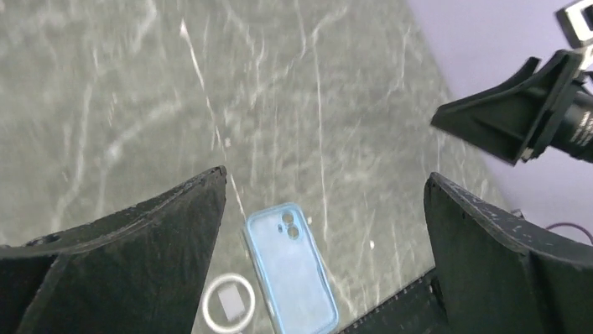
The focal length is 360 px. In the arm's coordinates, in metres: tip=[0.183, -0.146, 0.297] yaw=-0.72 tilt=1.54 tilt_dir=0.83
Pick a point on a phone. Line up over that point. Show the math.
Phone: pixel (302, 306)
Where the gripper would land: (152, 298)
Error right in the picture ~ 0.159 m
Error up in the picture ~ 0.014 m, after correcting for the viewing angle (in raw pixels, the point is below the landing spot)
Picture right, in the arm's axes = (cos(yaw), sin(yaw)) = (cos(-0.72), sin(-0.72)) = (0.752, -0.659)
Picture up, in the arm's axes = (-sin(yaw), cos(yaw)) = (0.659, 0.752)
Move = error right * picture right + error up * picture up = 0.159 * (0.752, -0.659) + 0.014 * (0.659, 0.752) = (0.129, -0.094) m
Target = tip + move = (0.183, -0.146) + (0.129, -0.094) = (0.312, -0.240) m
Distance to move = sqrt(0.129**2 + (-0.094)**2) = 0.160 m
Lined up before the move (within 0.02 m)? 0.160 >= 0.02, so no
